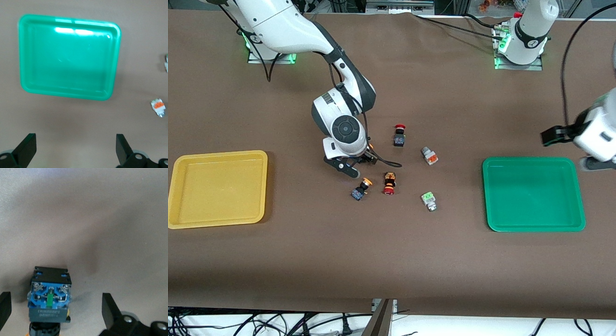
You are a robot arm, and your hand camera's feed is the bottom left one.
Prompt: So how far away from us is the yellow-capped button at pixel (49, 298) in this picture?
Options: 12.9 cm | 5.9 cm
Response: 12.9 cm

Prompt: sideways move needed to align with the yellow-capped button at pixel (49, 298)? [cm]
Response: Left 0.5 cm

